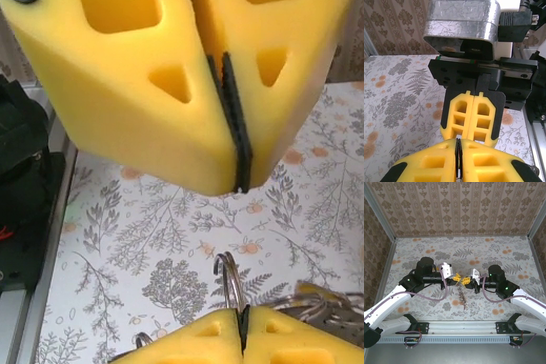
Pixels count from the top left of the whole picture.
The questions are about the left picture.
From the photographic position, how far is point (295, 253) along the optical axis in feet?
1.32

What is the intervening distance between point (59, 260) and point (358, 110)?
0.46 metres

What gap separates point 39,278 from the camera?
1.349 feet

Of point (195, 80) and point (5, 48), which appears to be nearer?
point (195, 80)

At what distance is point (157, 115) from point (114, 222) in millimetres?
408

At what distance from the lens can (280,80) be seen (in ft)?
0.19

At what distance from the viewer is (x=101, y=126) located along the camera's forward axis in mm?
68

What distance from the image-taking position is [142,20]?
0.07 m

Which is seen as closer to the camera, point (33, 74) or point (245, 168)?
point (245, 168)

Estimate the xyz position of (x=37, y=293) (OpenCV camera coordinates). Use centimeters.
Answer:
(-13.1, 10.3, 39.8)

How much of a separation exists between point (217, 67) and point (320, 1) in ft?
0.06

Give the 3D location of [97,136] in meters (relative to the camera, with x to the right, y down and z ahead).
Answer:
(-0.014, -0.008, 0.071)

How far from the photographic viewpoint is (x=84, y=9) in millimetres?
63

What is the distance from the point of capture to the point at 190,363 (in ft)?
0.23

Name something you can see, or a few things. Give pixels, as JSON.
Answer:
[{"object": "ring", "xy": [228, 284]}]

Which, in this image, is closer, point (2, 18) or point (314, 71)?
point (314, 71)

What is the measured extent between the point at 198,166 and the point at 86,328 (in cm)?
34.0

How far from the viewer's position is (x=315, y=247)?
406 millimetres
